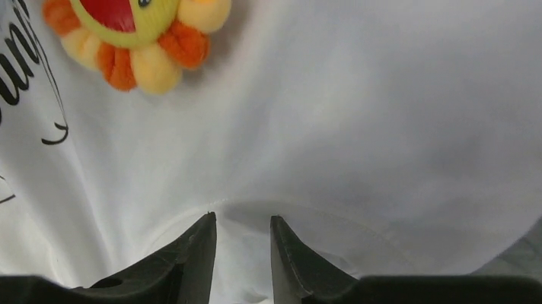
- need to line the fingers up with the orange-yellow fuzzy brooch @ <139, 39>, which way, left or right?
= left
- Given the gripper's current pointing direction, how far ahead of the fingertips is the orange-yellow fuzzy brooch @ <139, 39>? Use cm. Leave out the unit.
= 2.0
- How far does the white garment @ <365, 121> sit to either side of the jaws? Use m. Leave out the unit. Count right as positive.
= +0.046
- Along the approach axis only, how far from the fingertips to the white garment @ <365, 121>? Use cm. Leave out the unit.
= 1.1
